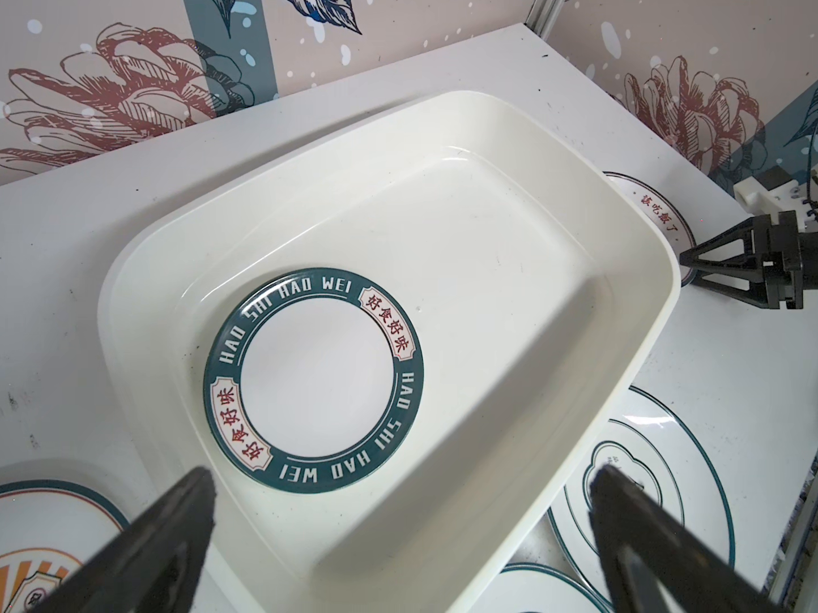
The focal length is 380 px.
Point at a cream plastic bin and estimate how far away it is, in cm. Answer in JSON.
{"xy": [443, 201], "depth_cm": 47.5}
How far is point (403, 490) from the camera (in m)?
0.314
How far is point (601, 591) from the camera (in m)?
0.310
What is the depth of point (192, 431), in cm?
29.8
